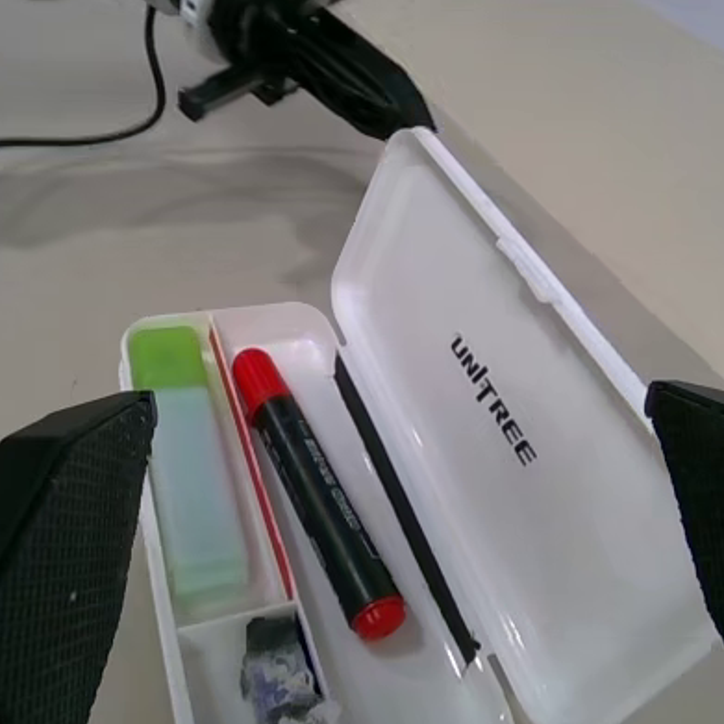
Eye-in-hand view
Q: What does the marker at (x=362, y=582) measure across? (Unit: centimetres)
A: 1.7 centimetres.
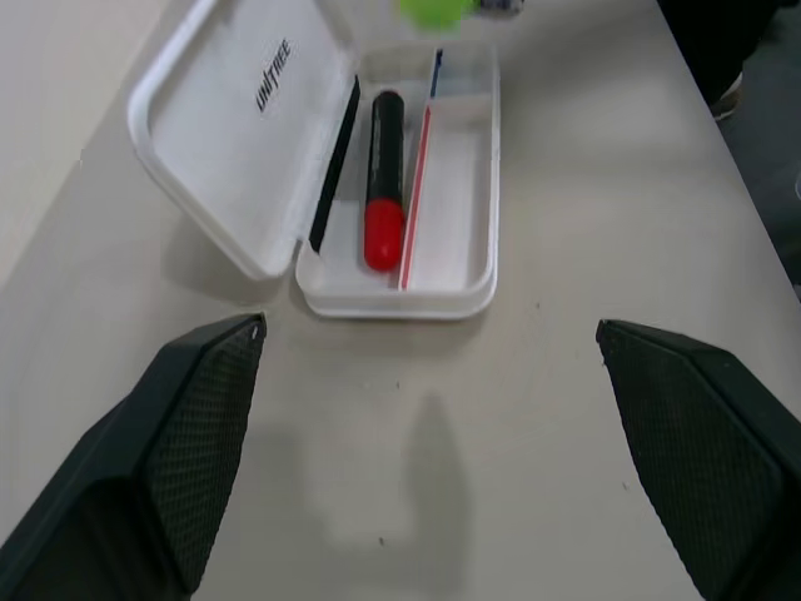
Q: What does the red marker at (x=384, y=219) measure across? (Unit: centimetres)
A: 1.6 centimetres.
